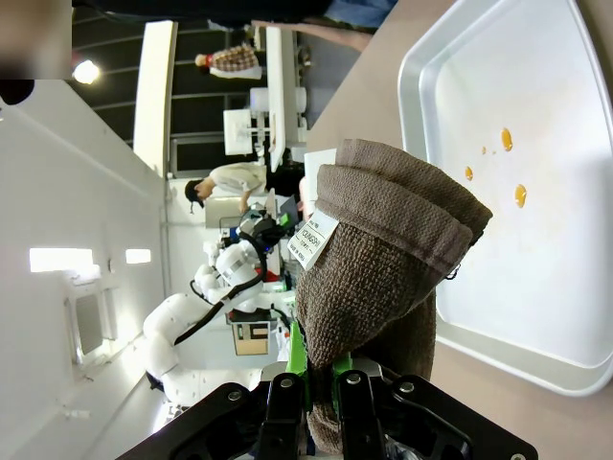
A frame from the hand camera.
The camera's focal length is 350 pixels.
### Which is nearer to us in this shot, pixel (102,34) or pixel (382,158)?
Pixel (382,158)

### Which is nearer to us in this shot, pixel (79,329) or pixel (140,189)?
Pixel (79,329)

### Which is nearer to us in this shot, pixel (123,117) or pixel (353,284)?
Pixel (353,284)

